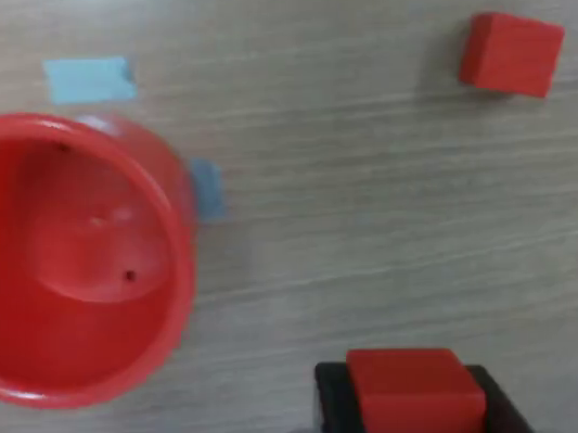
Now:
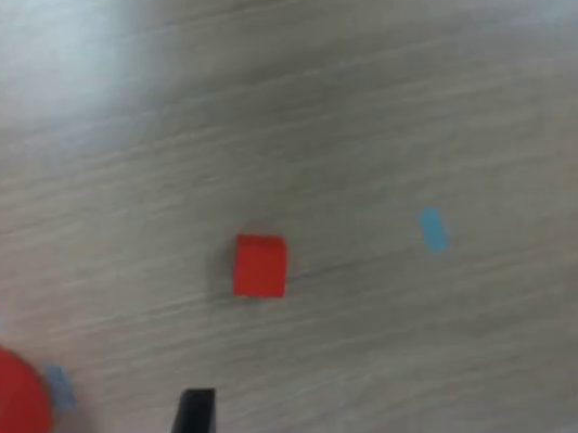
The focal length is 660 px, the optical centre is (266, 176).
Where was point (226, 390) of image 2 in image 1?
[420, 226]
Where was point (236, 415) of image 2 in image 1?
[428, 260]
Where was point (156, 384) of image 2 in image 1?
[331, 206]
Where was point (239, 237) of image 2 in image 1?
[476, 16]
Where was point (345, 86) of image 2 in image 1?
out of view
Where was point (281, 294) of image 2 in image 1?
[543, 93]
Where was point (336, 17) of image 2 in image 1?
out of view
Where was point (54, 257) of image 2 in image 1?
[223, 16]
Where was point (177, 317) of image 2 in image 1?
[372, 120]
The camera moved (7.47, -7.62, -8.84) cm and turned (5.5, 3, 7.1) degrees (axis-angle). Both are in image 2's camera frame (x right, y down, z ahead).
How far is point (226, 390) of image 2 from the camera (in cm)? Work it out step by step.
Match in image 1: (420, 226)
Lens distortion: small
Corrected for the turn = (420, 226) rotated by (-5.5, -3, -7.1) degrees = (394, 272)
Shift in x = 394 − 226 = 168 px
Pixels from centre = 394 − 266 = 128 px
Depth = (focal length × move right − pixels from centre × move ahead) / shift = (660 × 7.47 − 128 × (-8.84)) / 168 = (4930.2 − (-1131.52)) / 168 = 6061.72 / 168 = 36.1 cm
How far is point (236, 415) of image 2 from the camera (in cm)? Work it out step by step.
Match in image 1: (428, 260)
Lens distortion: small
Corrected for the turn = (428, 260) rotated by (-5.5, -3, -7.1) degrees = (407, 305)
Shift in x = 407 − 236 = 171 px
Pixels from centre = 407 − 266 = 141 px
Depth = (focal length × move right − pixels from centre × move ahead) / shift = (660 × 7.47 − 141 × (-8.84)) / 171 = (4930.2 − (-1246.44)) / 171 = 6176.64 / 171 = 36.1 cm
